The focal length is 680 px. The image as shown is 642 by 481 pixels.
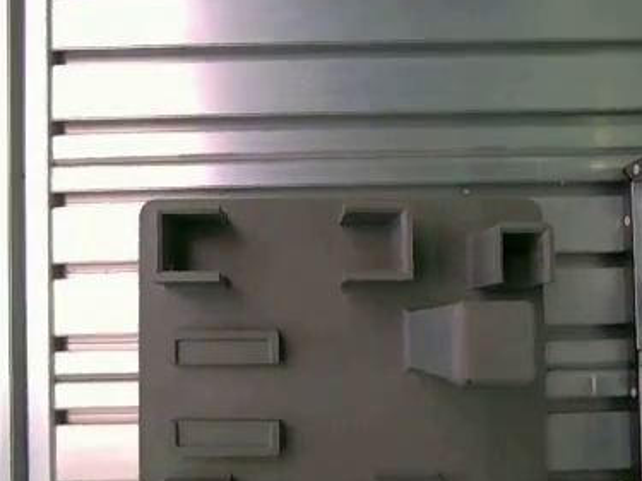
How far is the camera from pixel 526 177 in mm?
386

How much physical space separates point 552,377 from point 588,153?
12.6 centimetres

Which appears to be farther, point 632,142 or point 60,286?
point 632,142

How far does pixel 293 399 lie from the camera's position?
35.6cm

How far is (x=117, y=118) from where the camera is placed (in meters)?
0.379

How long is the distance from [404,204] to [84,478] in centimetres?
22.3

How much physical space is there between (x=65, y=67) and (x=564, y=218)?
0.289 meters

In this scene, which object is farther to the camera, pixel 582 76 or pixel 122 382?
pixel 582 76

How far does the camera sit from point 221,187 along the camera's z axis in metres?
0.377

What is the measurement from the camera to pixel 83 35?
38.4 centimetres

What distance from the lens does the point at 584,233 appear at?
383mm

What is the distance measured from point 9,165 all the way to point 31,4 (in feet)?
0.301

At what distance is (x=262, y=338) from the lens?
34.9 cm

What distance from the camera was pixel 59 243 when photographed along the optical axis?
14.50 inches

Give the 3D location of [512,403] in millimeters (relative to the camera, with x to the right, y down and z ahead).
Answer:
(103, 88, 364)

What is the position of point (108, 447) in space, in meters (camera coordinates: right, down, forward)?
(-0.115, 0.112, 0.354)

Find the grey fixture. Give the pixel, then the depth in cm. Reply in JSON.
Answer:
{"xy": [322, 298], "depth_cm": 36.4}
